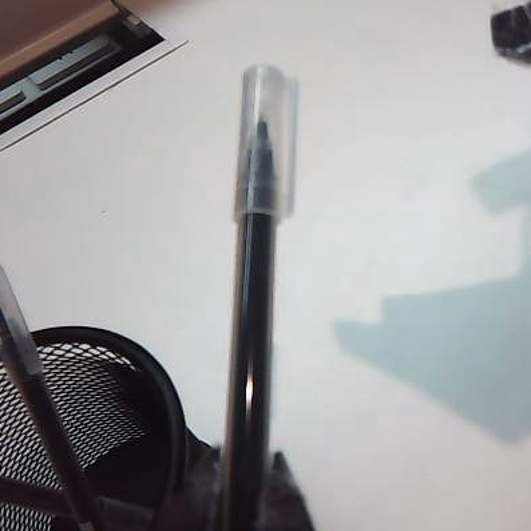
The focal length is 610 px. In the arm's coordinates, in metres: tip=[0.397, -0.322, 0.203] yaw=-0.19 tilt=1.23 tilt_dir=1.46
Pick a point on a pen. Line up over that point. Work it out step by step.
Pen: at (254, 313)
Spot straight below the gripper: (248, 483)
Offset right in the image ~ 0.000 m
Offset up in the image ~ 0.027 m
Image right, in the arm's axes = (cos(yaw), sin(yaw)) = (cos(-0.19), sin(-0.19)) = (0.982, -0.189)
Image up, in the arm's axes = (-sin(yaw), cos(yaw)) = (0.189, 0.982)
Move = offset right * image right + offset up * image up = 0.000 * (0.982, -0.189) + 0.027 * (0.189, 0.982) = (0.005, 0.027) m
Target = tip + move = (0.397, -0.322) + (0.005, 0.027) = (0.402, -0.295) m
Length of the move = sqrt(0.005**2 + 0.027**2) = 0.027 m
Already lined up (within 0.02 m)? 0.027 >= 0.02, so no
